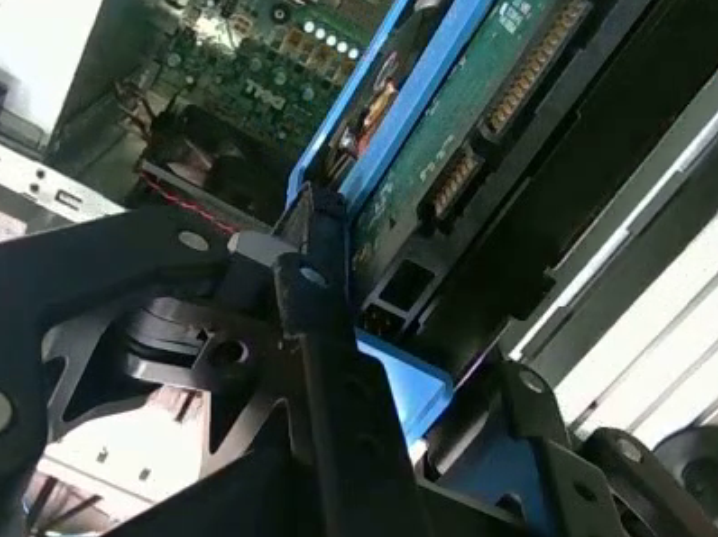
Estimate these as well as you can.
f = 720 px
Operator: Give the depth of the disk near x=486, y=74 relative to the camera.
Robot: Approx. 12.6 cm
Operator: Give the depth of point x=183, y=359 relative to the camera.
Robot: Approx. 11.1 cm
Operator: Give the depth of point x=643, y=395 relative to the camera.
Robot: Approx. 56.2 cm
